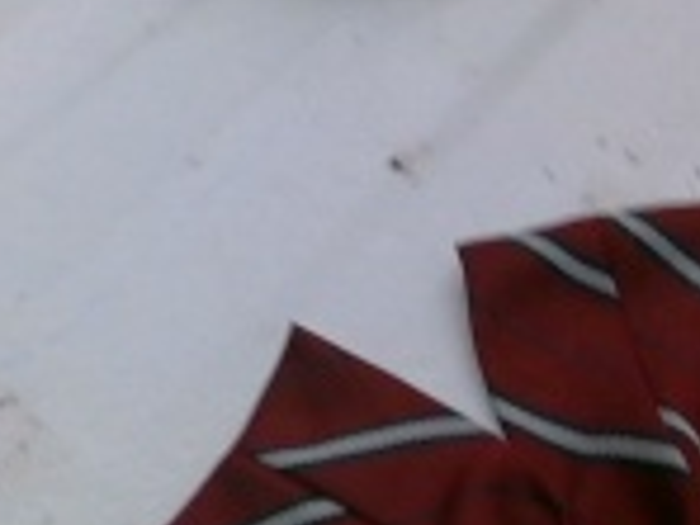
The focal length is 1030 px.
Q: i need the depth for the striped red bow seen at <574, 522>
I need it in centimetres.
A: I'd estimate 19.2 cm.
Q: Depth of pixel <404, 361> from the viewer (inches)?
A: Close to 9.1 in.
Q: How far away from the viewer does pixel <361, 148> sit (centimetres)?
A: Its depth is about 27.9 cm.
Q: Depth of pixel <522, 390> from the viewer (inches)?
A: That's 8.5 in.
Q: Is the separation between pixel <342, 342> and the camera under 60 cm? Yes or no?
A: yes
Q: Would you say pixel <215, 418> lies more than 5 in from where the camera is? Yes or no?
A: yes
